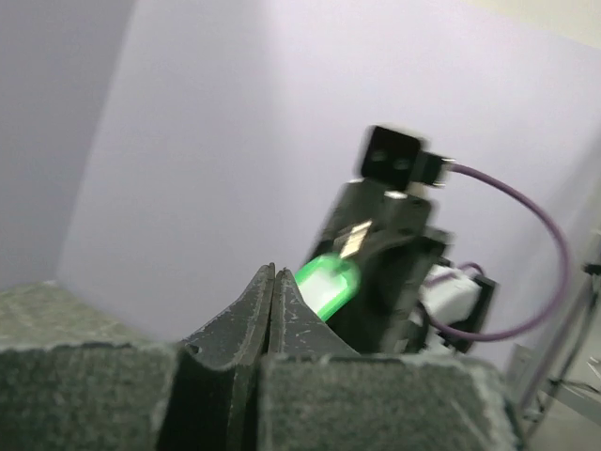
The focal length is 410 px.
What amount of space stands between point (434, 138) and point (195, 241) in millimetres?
526

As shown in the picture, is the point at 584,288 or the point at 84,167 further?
the point at 84,167

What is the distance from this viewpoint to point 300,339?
82 mm

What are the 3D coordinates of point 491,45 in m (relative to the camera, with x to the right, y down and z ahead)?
(0.342, -0.322, 0.727)

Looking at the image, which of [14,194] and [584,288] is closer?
[584,288]

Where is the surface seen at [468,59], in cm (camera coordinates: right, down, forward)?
(30.4, -30.0, 73.7)

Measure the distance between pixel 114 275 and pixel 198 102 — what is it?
43.7 cm

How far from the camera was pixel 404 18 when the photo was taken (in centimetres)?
75.4

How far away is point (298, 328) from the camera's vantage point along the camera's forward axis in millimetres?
89

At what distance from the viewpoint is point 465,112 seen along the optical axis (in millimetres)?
741

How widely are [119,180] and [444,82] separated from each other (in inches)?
27.91

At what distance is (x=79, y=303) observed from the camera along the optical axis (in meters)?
0.893

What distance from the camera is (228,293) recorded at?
0.857 m

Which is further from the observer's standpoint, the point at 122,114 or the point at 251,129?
the point at 122,114

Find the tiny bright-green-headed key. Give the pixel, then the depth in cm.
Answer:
[328, 283], 15.4 cm

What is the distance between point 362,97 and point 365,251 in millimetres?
662

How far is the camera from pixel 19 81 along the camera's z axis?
27.30 inches

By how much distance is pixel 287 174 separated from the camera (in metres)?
0.815
